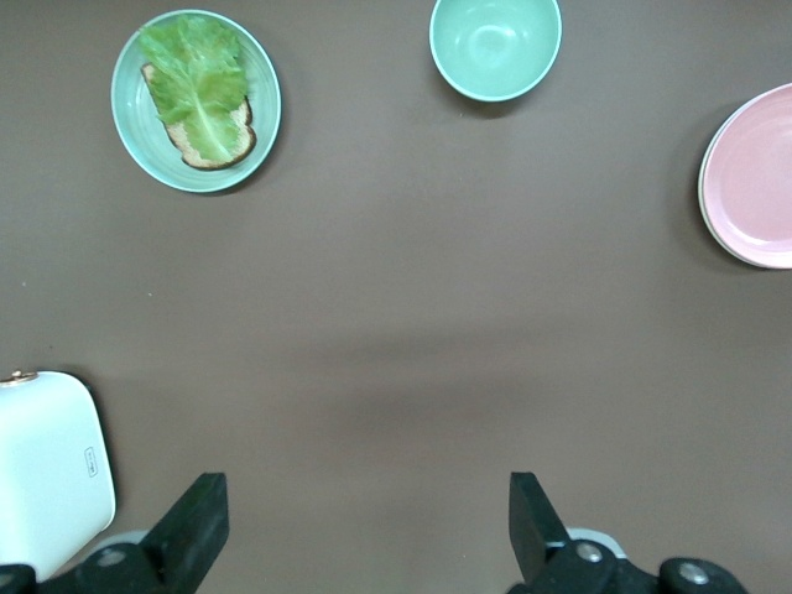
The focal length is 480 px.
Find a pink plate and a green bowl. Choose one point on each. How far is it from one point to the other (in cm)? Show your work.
Pink plate: pixel (746, 172), depth ≈ 54.0 cm
Green bowl: pixel (493, 46), depth ≈ 53.2 cm
Difference across the image ≈ 32.1 cm
Depth difference = 54.0 - 53.2 = 0.8 cm
Distance = √(difference across the image² + depth difference²) = √(32.1² + 0.8²) = 32.1 cm
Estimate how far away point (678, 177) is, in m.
0.553
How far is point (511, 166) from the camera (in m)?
0.563
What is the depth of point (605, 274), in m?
0.576
